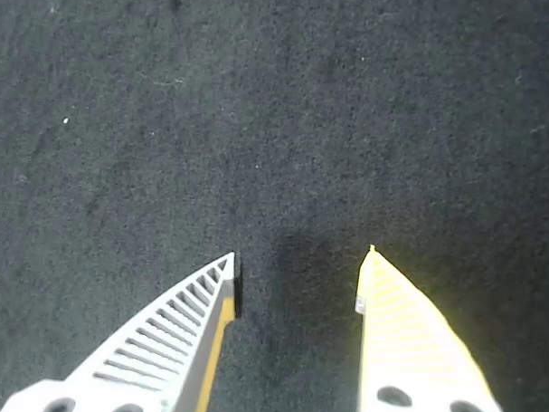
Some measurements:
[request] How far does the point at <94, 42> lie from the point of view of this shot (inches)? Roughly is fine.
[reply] 6
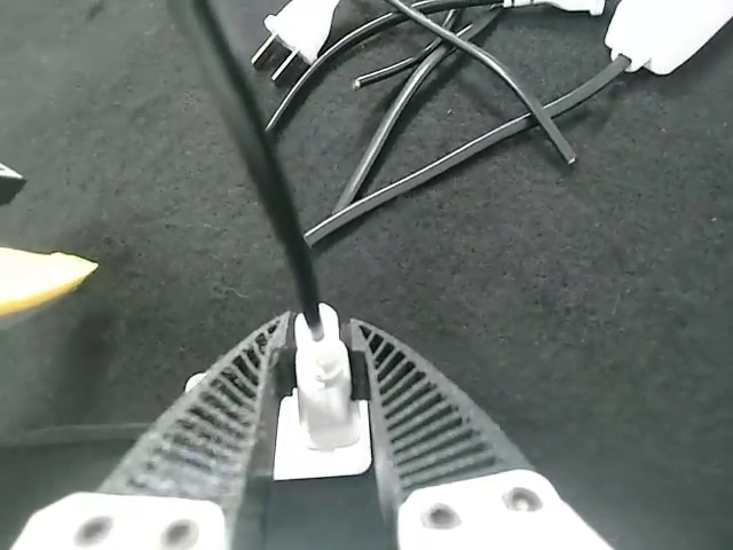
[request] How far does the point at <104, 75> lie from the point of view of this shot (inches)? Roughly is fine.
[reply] 8
